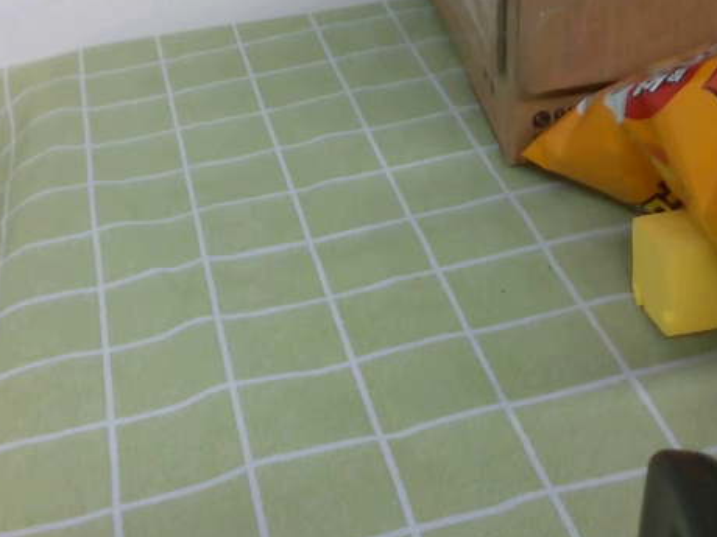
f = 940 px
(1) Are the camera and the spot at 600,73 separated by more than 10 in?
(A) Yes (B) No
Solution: (A) Yes
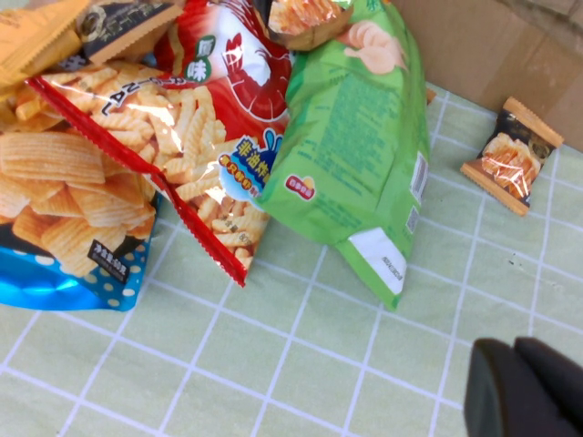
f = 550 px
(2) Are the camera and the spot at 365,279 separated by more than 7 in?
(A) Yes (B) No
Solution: (A) Yes
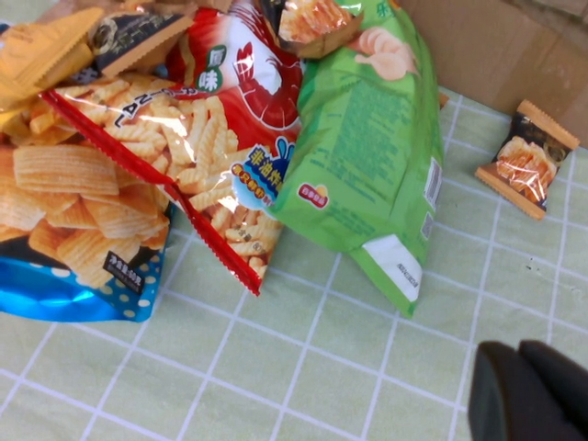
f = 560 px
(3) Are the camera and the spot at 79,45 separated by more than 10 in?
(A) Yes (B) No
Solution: (A) Yes
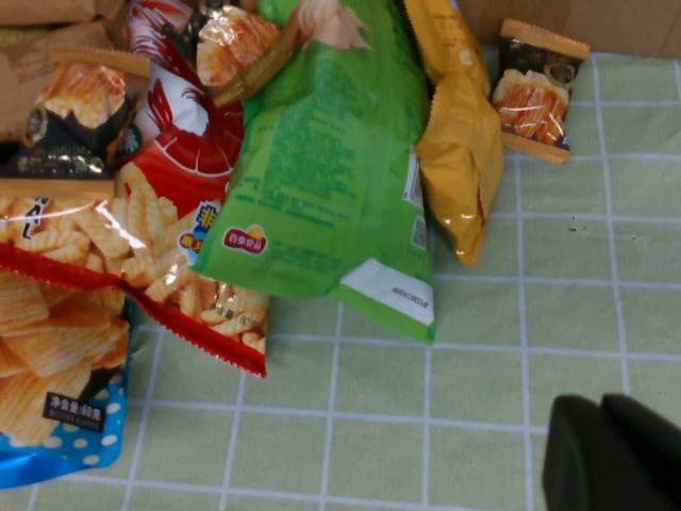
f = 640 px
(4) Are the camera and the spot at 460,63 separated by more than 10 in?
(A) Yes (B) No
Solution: (A) Yes
